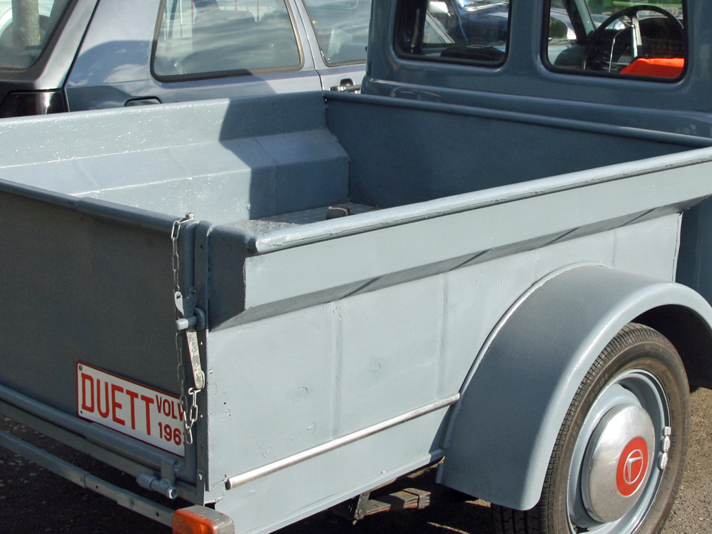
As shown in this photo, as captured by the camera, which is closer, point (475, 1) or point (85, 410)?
point (85, 410)

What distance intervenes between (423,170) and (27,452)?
1.77 m

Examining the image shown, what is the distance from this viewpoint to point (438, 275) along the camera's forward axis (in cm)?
242

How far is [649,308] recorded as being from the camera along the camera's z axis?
2.77 metres

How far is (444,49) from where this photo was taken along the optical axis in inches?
161

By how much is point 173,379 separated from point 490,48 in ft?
6.79

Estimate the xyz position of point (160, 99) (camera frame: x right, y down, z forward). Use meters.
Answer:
(-0.83, -0.71, 4.85)

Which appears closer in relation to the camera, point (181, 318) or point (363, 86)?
point (181, 318)

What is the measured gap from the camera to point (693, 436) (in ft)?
13.0

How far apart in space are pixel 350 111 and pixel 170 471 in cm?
216

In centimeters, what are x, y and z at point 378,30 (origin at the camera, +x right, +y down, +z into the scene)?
(9, -91, 429)

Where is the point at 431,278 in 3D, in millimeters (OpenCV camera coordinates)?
(164, 25, 2411)

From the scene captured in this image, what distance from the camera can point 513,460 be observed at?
2560mm

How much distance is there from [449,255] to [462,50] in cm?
185

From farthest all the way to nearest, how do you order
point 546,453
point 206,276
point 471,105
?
point 471,105 → point 546,453 → point 206,276

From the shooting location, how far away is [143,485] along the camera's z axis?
2367 millimetres

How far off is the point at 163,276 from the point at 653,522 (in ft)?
5.36

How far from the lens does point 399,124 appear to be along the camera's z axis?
13.2 feet

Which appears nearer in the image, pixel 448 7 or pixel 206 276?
pixel 206 276

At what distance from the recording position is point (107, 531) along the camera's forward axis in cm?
342

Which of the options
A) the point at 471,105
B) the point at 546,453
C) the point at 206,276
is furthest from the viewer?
the point at 471,105

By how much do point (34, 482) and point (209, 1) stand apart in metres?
2.41

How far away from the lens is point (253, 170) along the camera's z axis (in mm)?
3957
